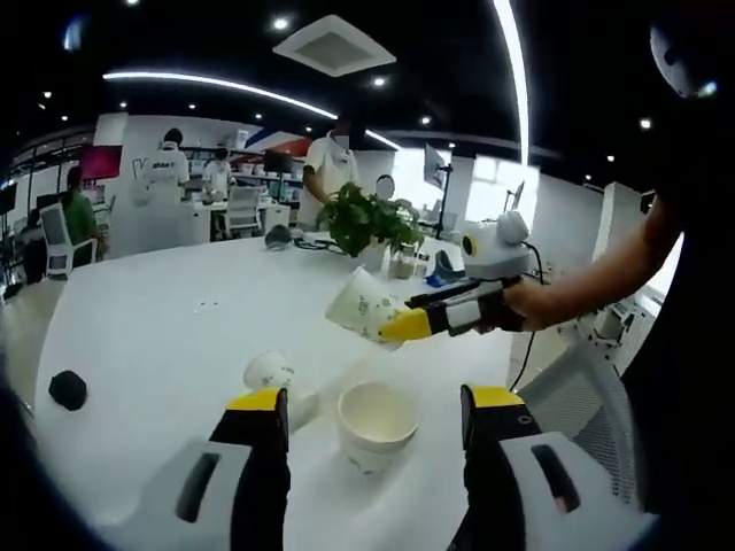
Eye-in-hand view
Q: Depth to the surface at 250,218, please.
A: 425.2 cm B: 178.3 cm C: 275.4 cm D: 656.6 cm
A: C: 275.4 cm
Q: Need depth of the surface at 517,194 from the camera.
A: 168.6 cm B: 384.4 cm C: 580.4 cm D: 254.5 cm
A: D: 254.5 cm
Q: Q: distance between the surface at 250,218 and the surface at 517,194?
A: 337.3 cm B: 171.9 cm
A: A: 337.3 cm
Q: Distance of the surface at 345,382 relative to the surface at 269,421?
A: 49.4 cm B: 11.7 cm C: 18.9 cm D: 30.6 cm
A: D: 30.6 cm
Q: distance from camera to the surface at 269,421?
A: 23.3 cm B: 12.8 cm C: 7.0 cm
A: C: 7.0 cm
Q: Now find how far the surface at 179,366 is from the surface at 213,229.
A: 298.4 cm B: 151.1 cm
A: A: 298.4 cm
Q: What's the distance from my viewpoint to the surface at 218,398?
A: 25.5 cm B: 13.5 cm
A: A: 25.5 cm
